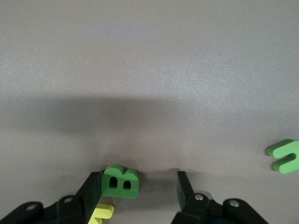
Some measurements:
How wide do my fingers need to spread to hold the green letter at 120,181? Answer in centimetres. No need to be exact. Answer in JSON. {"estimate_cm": 3}
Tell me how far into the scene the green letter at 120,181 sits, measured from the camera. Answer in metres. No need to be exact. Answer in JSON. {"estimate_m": 0.15}
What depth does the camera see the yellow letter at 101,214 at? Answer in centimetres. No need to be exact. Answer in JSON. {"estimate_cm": 15}
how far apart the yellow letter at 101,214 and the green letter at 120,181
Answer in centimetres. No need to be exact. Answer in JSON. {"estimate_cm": 3}
